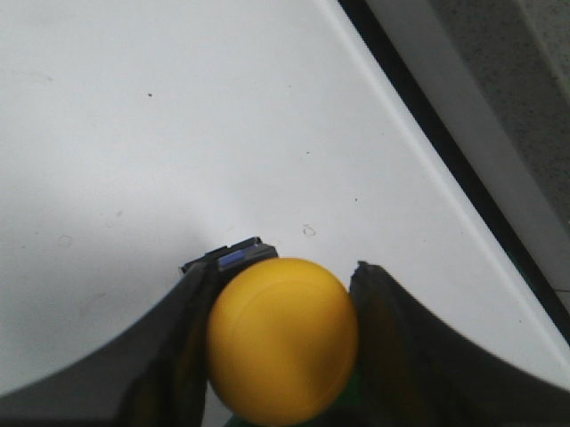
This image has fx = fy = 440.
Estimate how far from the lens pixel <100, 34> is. 209 mm
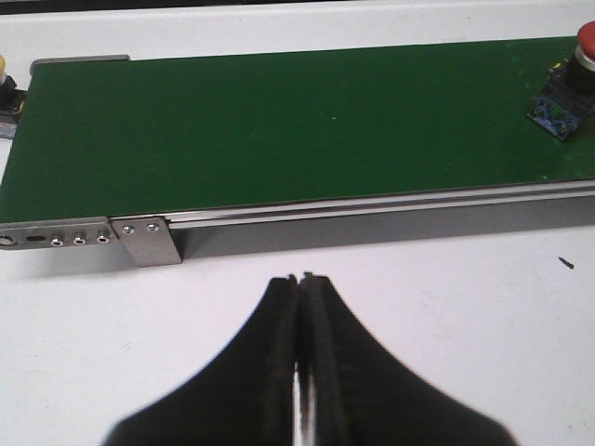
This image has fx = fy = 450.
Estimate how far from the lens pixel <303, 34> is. 504 mm
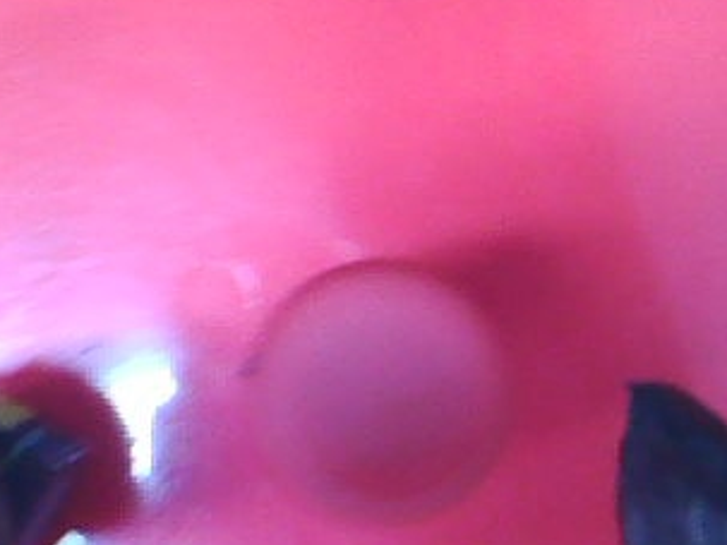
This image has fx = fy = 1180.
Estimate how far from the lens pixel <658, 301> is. 255 mm
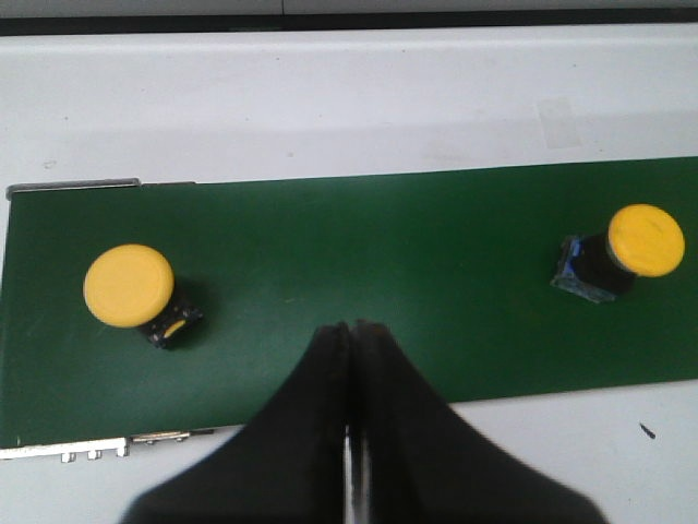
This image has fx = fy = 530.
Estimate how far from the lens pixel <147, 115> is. 424 mm
